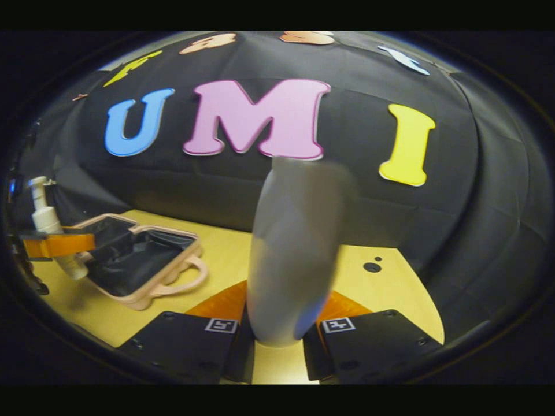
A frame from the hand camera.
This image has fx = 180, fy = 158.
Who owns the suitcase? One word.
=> Unknown
Looking from the camera, how much further away is pixel [232, 279] than pixel [268, 320]? I need it in cm. Roughly is fine. Answer in a sentence.
=> The depth of pixel [232, 279] exceeds that of pixel [268, 320] by 26 cm.
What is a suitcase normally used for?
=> It is used for carrying clothes and other belongings when travelling.
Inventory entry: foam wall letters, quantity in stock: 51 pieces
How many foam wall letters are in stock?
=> There are 51 pieces of foam wall letters in stock.
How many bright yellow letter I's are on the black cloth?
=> There is one bright yellow letter I.
What's the camera depth reading for pixel [242, 344]? I need it in cm. Roughly is fine. Tell me briefly.
=> Looking through the camera, pixel [242, 344] is about 5 cm away.
